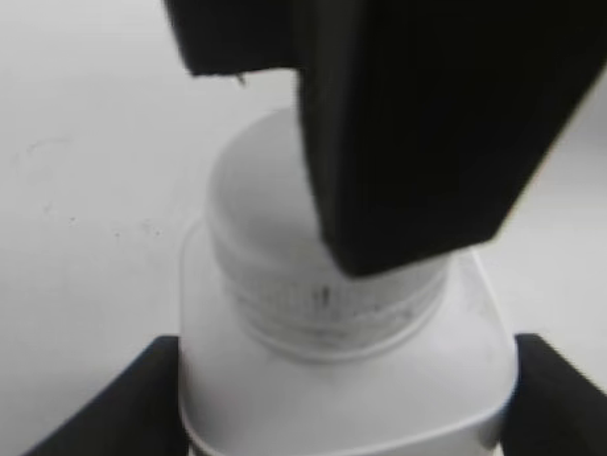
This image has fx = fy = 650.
camera range to the point at (x=219, y=428): 0.114 meters
depth reading for the point at (x=114, y=77): 0.273 meters
the point at (x=38, y=143) range from camera: 0.248 meters
camera-to-point at (x=9, y=201) distance: 0.229 meters
range delta the point at (x=577, y=220) minus the point at (x=603, y=339): 0.029 meters
